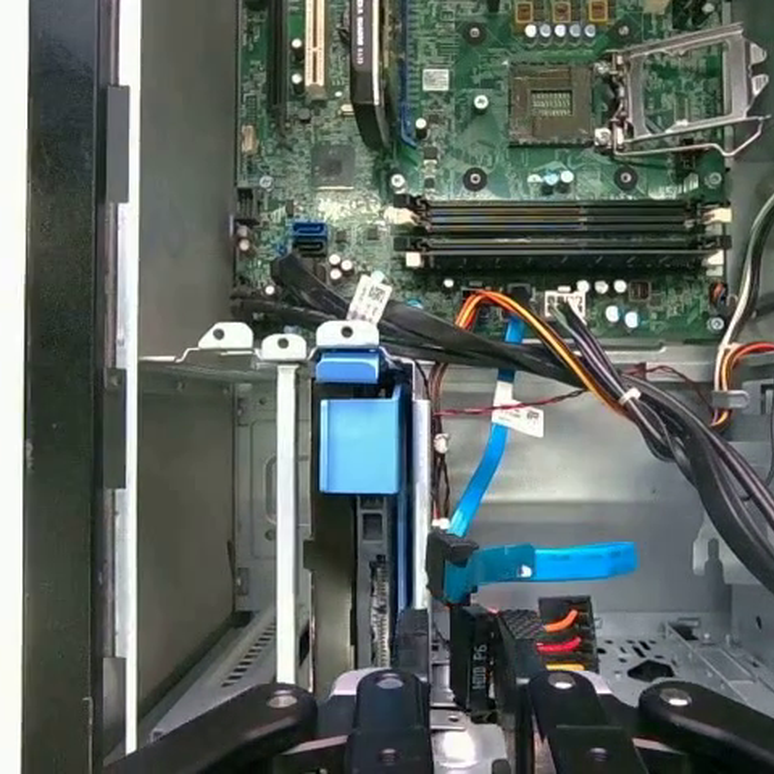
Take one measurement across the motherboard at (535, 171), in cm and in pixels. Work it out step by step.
Actual size: about 24.8 cm
Opposite edges: (237, 171), (726, 171)
Size in the image = 726 - 237 = 489 px
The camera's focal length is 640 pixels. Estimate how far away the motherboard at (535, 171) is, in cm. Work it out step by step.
Depth = focal length * actual size / size in the image = 640 * 24.8 / 489 = 32.5 cm
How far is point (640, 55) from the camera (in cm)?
31.4
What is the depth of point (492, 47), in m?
0.326
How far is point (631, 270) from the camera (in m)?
0.317
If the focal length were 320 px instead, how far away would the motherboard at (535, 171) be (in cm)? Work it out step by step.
Depth = focal length * actual size / size in the image = 320 * 24.8 / 489 = 16.2 cm
